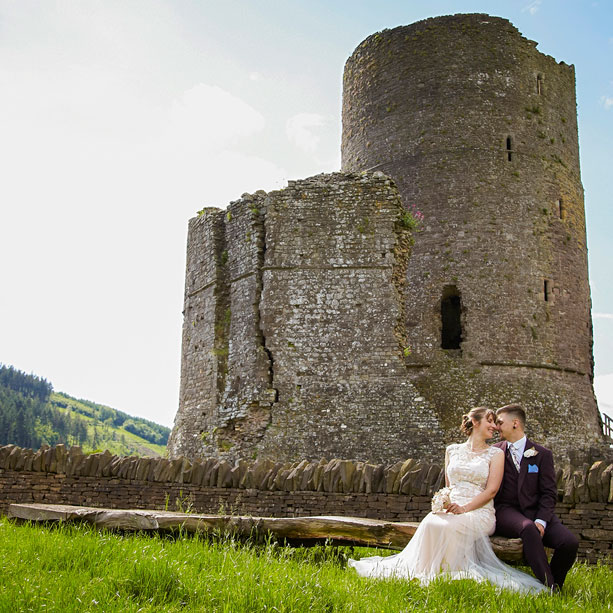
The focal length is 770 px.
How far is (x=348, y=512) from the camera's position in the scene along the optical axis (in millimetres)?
8961

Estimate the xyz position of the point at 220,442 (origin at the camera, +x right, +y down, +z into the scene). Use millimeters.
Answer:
(-1743, 2756, 15688)

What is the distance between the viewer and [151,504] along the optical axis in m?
10.3

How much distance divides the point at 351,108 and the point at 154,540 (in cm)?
2044

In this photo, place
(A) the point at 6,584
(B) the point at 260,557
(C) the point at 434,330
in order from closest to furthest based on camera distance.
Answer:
1. (A) the point at 6,584
2. (B) the point at 260,557
3. (C) the point at 434,330

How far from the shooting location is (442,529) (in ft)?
20.6

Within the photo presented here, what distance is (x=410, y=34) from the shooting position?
2377 cm

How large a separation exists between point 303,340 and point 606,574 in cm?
930

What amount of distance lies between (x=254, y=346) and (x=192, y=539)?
9.31 meters

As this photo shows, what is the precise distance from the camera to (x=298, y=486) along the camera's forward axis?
30.7 feet

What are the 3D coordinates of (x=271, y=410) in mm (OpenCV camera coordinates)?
(-691, 2052, 15273)

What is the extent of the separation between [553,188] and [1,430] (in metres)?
57.8

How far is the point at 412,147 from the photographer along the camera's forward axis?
22938 millimetres

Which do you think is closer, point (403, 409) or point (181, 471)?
point (181, 471)

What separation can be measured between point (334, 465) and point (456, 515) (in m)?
3.10

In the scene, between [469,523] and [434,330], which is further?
[434,330]

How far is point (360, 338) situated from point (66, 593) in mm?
10787

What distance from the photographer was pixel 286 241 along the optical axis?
16.0 meters

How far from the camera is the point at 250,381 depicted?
617 inches

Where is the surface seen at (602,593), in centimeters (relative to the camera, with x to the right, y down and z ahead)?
(225, 218, 588)

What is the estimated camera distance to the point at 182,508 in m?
9.91

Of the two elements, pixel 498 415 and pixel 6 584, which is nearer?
pixel 6 584

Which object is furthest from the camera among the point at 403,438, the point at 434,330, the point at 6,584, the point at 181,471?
the point at 434,330
